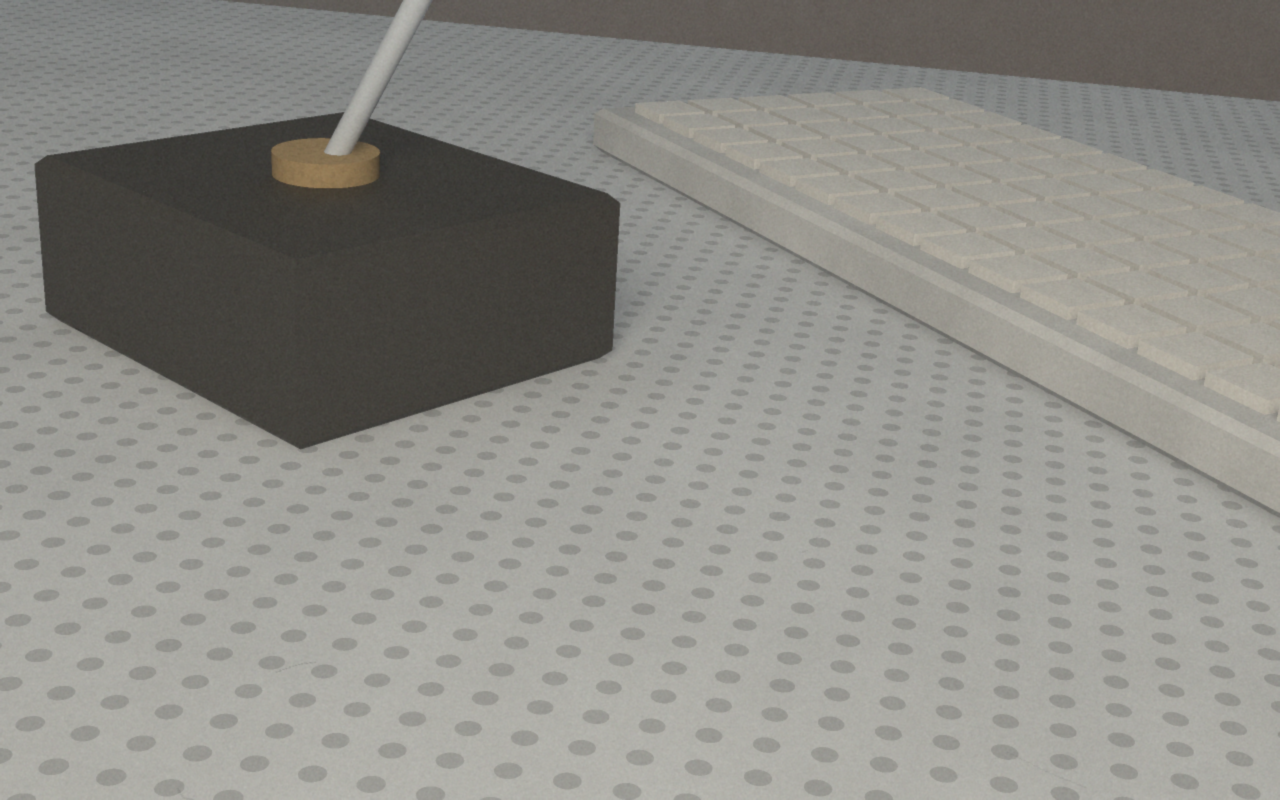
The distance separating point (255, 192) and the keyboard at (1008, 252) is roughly 17.8 centimeters.
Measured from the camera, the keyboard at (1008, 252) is 40.9 centimeters away.
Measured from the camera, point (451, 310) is 33.5 centimeters away.
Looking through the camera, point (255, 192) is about 34.6 centimeters away.
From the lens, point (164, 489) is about 30.2 centimeters away.
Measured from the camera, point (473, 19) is 331.7 centimeters away.
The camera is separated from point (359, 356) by 32.2 centimeters.
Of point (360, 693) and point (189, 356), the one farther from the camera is point (189, 356).
